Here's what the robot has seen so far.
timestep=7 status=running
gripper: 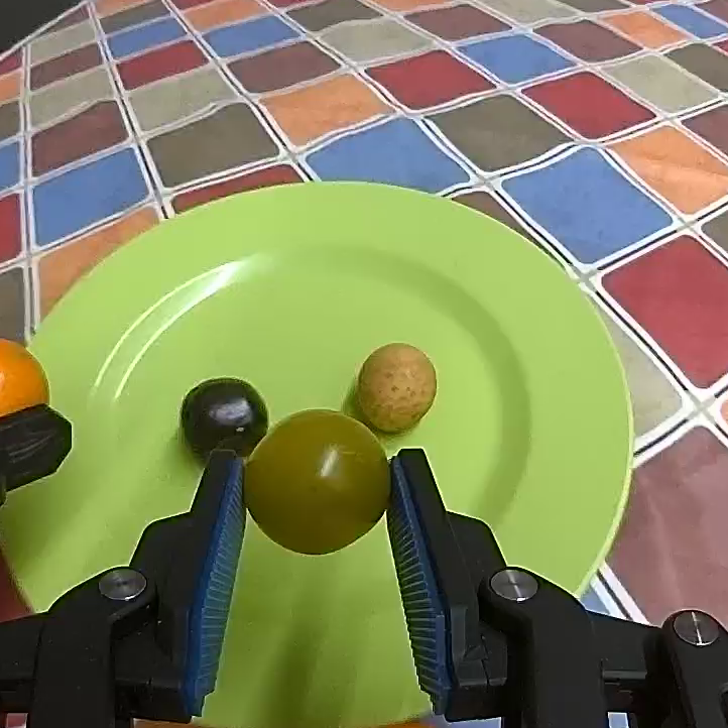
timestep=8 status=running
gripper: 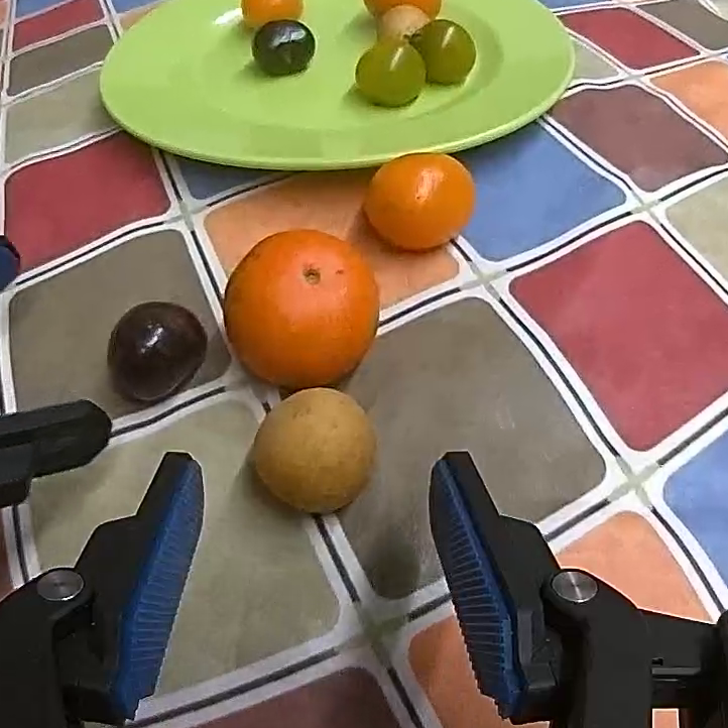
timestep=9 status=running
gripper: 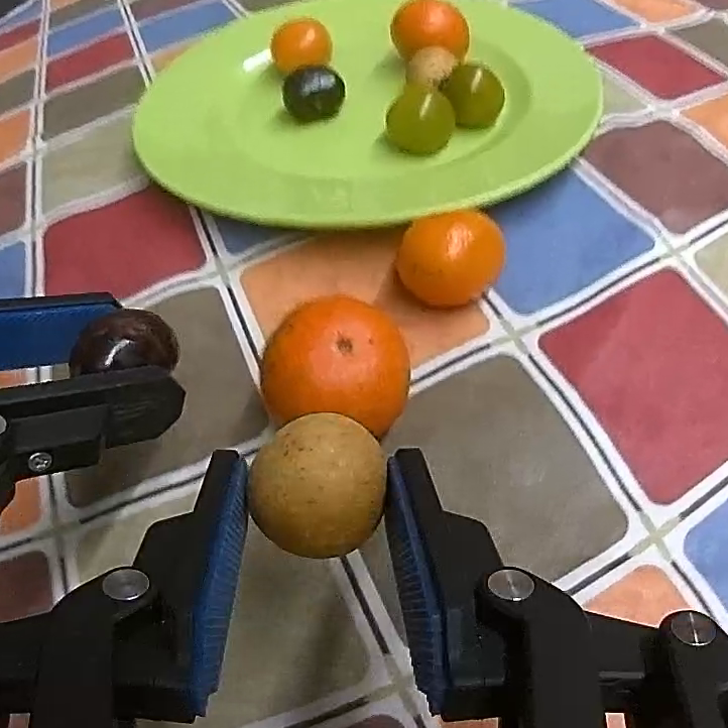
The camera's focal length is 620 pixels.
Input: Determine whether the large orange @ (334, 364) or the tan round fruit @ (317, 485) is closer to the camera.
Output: tan round fruit
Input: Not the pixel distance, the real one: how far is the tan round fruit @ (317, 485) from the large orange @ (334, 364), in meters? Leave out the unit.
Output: 0.052
